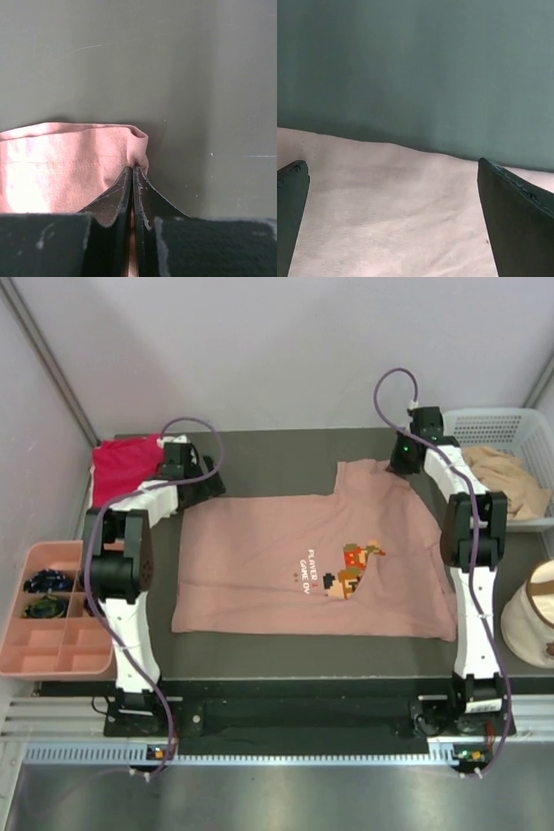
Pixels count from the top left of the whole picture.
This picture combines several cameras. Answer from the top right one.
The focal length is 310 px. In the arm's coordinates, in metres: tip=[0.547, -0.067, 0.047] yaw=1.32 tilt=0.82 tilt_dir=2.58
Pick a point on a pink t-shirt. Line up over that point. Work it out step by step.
Pink t-shirt: pixel (385, 229)
Where the gripper would land: (381, 160)
Error right in the image ≈ 0.002 m
Error up in the image ≈ -0.042 m
Image right, in the arm's axes = (cos(yaw), sin(yaw)) = (cos(1.32), sin(1.32)) = (0.248, 0.969)
Image up, in the arm's axes = (-sin(yaw), cos(yaw)) = (-0.969, 0.248)
Move = error right · image right + error up · image up = 0.002 · (0.248, 0.969) + (-0.042) · (-0.969, 0.248) = (0.041, -0.008) m
New position = tip + move = (0.547, -0.067) + (0.041, -0.008) = (0.588, -0.075) m
Distance to move = √(0.041² + (-0.008)²) = 0.042 m
Lined up before the move (within 0.02 m)? 0.042 ≥ 0.02, so no
